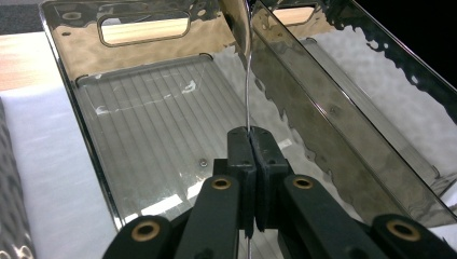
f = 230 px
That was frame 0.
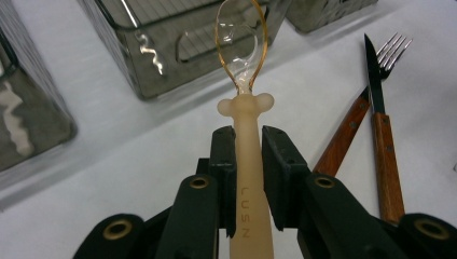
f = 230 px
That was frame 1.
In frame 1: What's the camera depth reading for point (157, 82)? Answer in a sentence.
It's roughly 7.2 in from the lens.
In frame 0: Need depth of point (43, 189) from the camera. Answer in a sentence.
Point (43, 189) sits about 6.6 in away.
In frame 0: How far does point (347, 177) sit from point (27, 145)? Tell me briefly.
Best guess: 9.7 in.
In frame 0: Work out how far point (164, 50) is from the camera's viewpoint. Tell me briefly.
Depth: 9.9 in.
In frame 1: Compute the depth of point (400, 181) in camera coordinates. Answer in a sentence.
It's 7.9 in away.
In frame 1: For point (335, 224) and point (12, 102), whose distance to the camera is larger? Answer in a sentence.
I think point (12, 102).
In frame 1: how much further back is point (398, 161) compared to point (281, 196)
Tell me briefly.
Something like 5.3 in.
